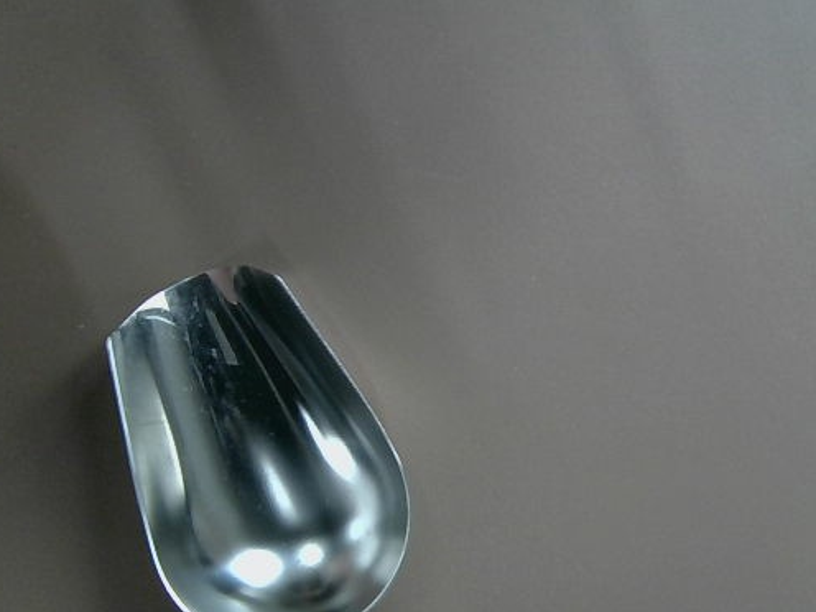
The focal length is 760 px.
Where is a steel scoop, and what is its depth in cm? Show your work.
Position in the image: (267, 472)
Endpoints: (151, 543), (404, 486)
Span in pixels = sqrt((404 - 151)^2 + (543 - 486)^2) = 259 px
Physical span ≈ 9.7 cm
Distance from the camera = focal length * physical span / span in pixels = 760 * 9.7 / 259 = 28.5 cm
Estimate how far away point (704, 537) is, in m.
0.360
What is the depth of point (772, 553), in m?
0.368
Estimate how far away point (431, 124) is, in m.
0.315
